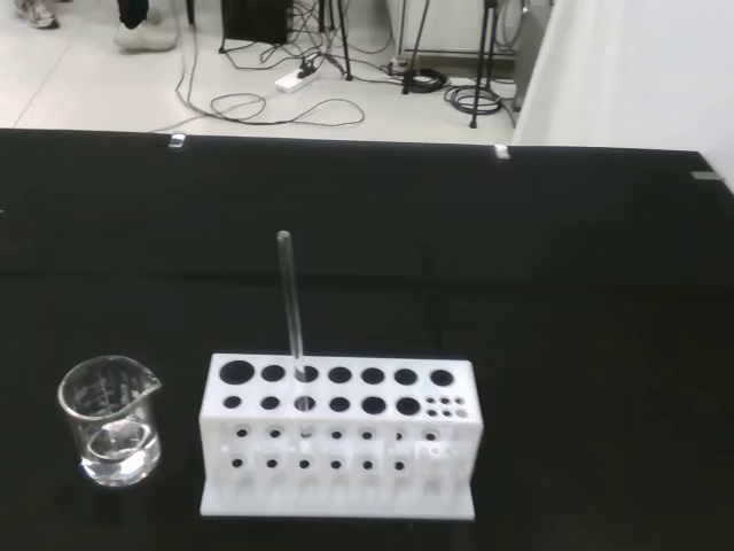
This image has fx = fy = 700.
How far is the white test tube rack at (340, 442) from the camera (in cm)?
56.3
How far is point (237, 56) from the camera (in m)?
3.13
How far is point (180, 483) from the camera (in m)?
0.61
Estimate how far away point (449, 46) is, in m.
3.00
